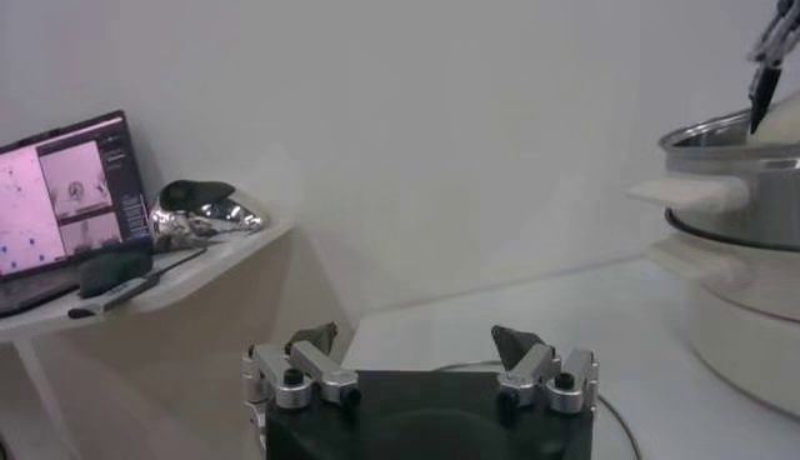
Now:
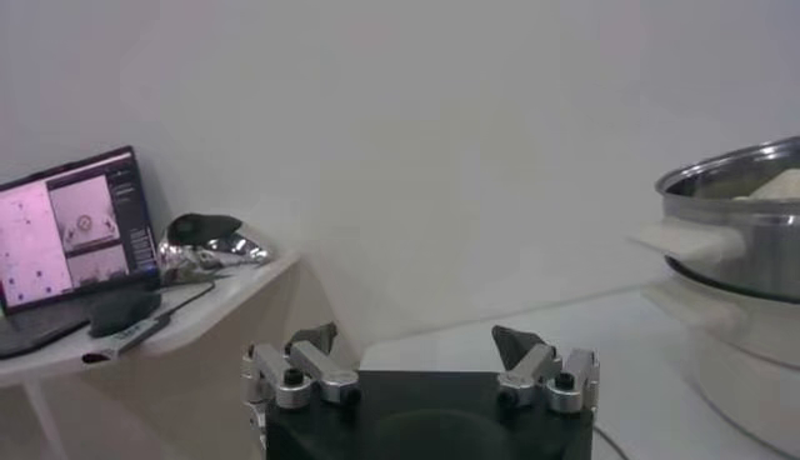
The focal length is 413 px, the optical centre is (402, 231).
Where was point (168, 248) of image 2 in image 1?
[160, 215]
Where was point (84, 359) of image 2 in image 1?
[69, 314]
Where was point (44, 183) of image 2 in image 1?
[34, 148]
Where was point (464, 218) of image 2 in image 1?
[461, 186]
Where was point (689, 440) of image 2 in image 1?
[684, 400]
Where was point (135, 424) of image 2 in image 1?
[132, 393]
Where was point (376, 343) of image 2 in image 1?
[372, 313]
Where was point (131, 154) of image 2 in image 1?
[122, 119]
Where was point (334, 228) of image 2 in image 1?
[329, 196]
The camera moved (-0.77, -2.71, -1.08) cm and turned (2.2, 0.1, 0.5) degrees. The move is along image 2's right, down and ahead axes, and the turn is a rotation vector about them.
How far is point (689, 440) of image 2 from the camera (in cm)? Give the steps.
Match in image 1: (684, 400)
Lens distortion: small
Corrected for the turn = (684, 400) rotated by (-2.2, -0.1, -0.5) degrees = (689, 416)
Shift in y = 416 − 440 = -24 px
Pixels from centre = 416 − 231 = 185 px
Depth = (focal length × move down − pixels from centre × move ahead) ÷ shift = (413 × (-2.71) − 185 × (-1.08)) ÷ (-24) = (-1119.23 − (-199.8)) ÷ (-24) = -919.43 ÷ (-24) = 38.3 cm
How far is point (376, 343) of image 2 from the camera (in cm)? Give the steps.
Match in image 1: (372, 313)
Lens distortion: small
Corrected for the turn = (372, 313) rotated by (-2.2, -0.1, -0.5) degrees = (372, 330)
Shift in y = 330 − 343 = -13 px
Pixels from centre = 330 − 231 = 99 px
Depth = (focal length × move down − pixels from centre × move ahead) ÷ shift = (413 × (-2.71) − 99 × (-1.08)) ÷ (-13) = (-1119.23 − (-106.92)) ÷ (-13) = -1012.31 ÷ (-13) = 77.9 cm
